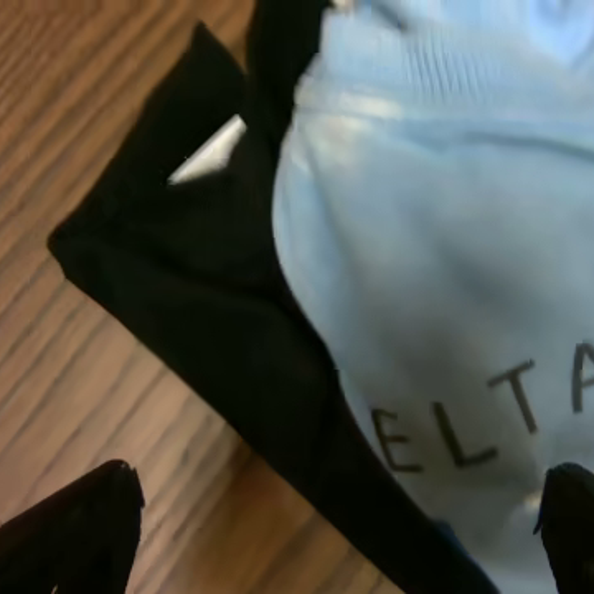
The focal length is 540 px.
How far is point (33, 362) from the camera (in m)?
0.14
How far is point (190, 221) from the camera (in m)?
0.15
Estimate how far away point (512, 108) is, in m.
0.12
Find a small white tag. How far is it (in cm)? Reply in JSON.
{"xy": [208, 152], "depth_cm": 15.0}
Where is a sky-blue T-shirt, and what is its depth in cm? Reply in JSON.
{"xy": [527, 248], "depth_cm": 11.8}
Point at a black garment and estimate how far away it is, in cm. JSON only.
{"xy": [197, 281], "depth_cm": 14.6}
